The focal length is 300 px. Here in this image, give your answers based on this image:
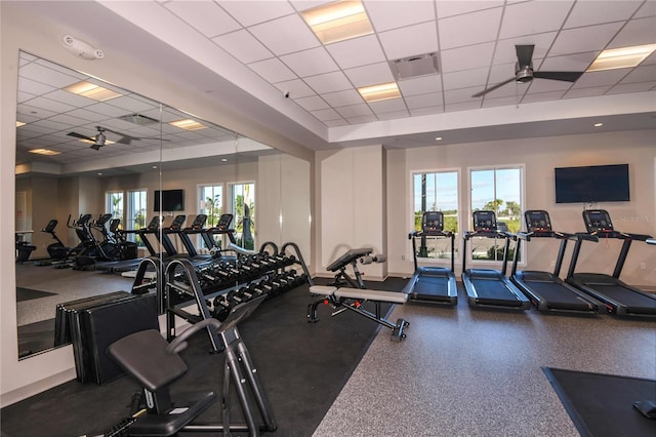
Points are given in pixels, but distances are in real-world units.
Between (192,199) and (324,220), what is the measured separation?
3.45 m

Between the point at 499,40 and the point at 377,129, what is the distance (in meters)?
2.90

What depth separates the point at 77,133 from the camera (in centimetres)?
299

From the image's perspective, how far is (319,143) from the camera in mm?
6508

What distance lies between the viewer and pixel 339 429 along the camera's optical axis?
1971 mm

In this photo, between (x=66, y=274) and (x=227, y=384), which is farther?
(x=66, y=274)

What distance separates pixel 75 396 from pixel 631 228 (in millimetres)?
8400

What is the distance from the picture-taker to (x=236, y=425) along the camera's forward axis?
1.87m

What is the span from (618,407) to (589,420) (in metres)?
0.30

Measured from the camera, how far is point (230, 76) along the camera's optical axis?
3.65m

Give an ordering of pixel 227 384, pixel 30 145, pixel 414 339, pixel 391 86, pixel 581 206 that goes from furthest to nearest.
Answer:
pixel 581 206 > pixel 391 86 > pixel 414 339 > pixel 30 145 > pixel 227 384

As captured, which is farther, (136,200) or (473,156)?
(473,156)

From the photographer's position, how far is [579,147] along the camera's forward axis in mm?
5867

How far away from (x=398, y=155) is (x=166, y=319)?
18.9 feet

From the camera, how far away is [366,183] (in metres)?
6.81

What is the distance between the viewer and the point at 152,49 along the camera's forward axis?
2939mm

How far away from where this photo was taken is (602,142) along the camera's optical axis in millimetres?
5746

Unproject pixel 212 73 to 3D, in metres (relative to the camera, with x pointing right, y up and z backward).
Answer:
(-1.32, 1.66, -3.44)

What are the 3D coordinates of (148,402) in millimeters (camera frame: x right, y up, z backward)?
(-1085, -1110, -1810)

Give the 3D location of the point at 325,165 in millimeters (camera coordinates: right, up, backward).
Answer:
(-62, 1281, -7281)

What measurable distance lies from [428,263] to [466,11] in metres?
5.06

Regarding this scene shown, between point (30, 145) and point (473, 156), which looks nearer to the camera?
point (30, 145)

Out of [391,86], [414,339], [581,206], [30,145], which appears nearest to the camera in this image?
[30,145]
